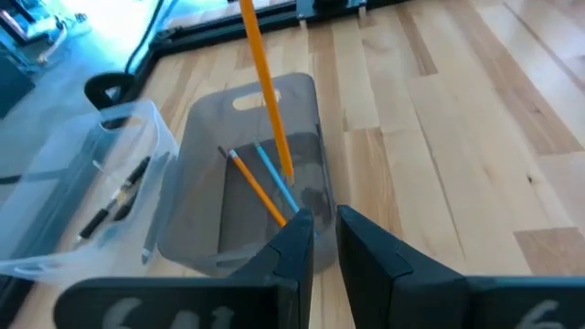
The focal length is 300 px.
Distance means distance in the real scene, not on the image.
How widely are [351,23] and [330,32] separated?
1.67 inches

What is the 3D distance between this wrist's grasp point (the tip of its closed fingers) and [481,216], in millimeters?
218

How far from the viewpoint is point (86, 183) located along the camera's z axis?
39.7 centimetres

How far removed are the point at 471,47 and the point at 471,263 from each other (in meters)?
0.317

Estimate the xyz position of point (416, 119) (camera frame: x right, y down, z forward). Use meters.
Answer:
(0.144, -0.057, 0.350)

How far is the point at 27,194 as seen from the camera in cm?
32.1

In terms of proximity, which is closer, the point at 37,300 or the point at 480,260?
the point at 480,260

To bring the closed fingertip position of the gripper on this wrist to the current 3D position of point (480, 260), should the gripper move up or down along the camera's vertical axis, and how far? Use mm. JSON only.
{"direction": "down", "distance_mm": 57}

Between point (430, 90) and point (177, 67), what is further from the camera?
point (177, 67)

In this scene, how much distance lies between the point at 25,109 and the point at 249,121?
3.100 meters

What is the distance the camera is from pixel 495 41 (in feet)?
1.326

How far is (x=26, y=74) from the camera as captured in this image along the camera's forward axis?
2.722 metres

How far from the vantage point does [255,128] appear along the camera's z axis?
0.351 meters

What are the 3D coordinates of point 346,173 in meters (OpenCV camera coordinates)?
(0.057, 0.006, 0.326)

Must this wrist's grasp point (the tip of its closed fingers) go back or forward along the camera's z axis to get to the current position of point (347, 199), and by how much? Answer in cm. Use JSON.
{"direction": "forward", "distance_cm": 19.5}

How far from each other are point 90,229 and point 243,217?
0.616 ft

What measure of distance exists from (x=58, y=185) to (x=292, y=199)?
0.292 m

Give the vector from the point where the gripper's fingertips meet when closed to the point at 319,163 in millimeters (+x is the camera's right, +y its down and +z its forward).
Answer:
(18, -24, 232)

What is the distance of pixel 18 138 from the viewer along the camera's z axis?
2.176m

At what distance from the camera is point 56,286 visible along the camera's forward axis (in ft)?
1.039

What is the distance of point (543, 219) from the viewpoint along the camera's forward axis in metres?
0.247

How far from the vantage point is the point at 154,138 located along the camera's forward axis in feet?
1.381

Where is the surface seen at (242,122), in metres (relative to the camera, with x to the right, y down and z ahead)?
(-0.061, -0.051, 0.342)

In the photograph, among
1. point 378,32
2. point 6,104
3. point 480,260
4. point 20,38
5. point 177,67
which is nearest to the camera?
point 480,260

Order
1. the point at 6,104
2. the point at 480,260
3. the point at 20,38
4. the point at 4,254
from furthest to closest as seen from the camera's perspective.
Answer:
the point at 20,38 > the point at 6,104 > the point at 4,254 > the point at 480,260

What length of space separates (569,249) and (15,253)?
0.499 metres

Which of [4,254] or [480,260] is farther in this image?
[4,254]
